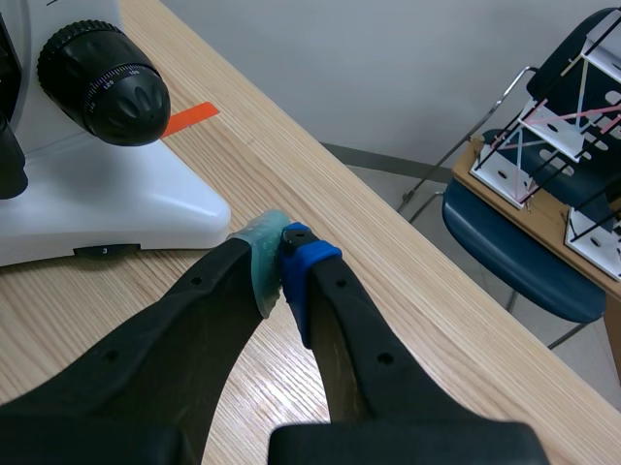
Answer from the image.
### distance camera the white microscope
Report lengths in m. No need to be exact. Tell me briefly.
0.25 m.

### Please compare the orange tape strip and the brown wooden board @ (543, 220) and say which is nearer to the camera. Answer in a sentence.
The orange tape strip is the nearer one.

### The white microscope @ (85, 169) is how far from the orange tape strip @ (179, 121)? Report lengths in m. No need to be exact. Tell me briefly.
Around 0.15 m.

